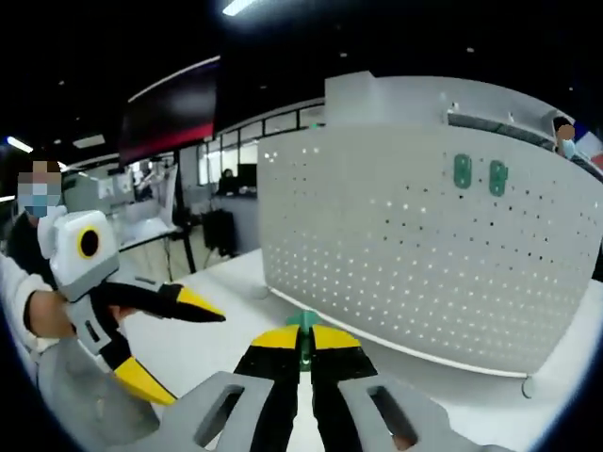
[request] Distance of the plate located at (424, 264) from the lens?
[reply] 24.6 cm.
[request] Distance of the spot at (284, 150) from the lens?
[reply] 36.3 cm.
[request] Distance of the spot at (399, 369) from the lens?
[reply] 25.3 cm.
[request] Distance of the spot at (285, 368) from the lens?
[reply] 6.3 cm.
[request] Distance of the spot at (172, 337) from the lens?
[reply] 30.5 cm.
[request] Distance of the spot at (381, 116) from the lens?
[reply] 217.0 cm.
